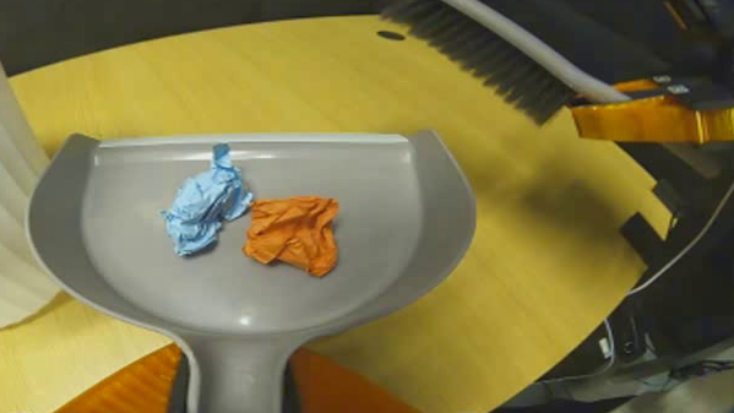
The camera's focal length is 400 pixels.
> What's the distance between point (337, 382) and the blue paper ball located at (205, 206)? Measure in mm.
I'd say 104mm.
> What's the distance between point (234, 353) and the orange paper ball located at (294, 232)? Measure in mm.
I'd say 72mm.
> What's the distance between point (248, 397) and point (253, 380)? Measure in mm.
I'd say 7mm.
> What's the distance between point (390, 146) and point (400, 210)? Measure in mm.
I'd say 45mm.
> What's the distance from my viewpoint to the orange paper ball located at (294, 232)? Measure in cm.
16.8cm.
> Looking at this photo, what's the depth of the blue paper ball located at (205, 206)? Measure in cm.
Depth: 16.1cm.
